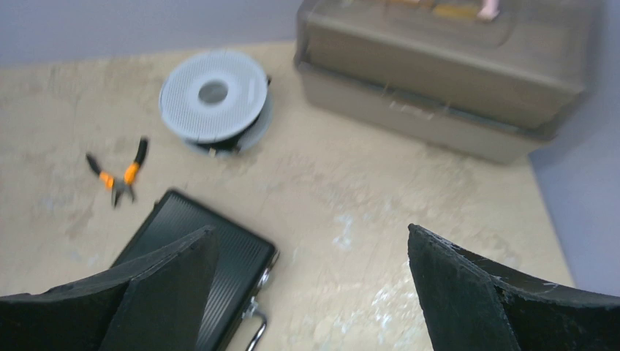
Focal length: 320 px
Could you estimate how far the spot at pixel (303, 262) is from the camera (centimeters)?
About 52.2 centimeters.
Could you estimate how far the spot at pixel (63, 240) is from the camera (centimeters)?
About 55.2 centimeters.
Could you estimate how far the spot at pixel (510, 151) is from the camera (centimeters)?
About 51.5 centimeters.
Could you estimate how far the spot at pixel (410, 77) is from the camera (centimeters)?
About 47.0 centimeters.
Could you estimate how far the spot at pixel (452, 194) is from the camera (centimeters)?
About 55.3 centimeters.
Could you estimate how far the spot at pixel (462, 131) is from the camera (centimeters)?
About 51.0 centimeters.
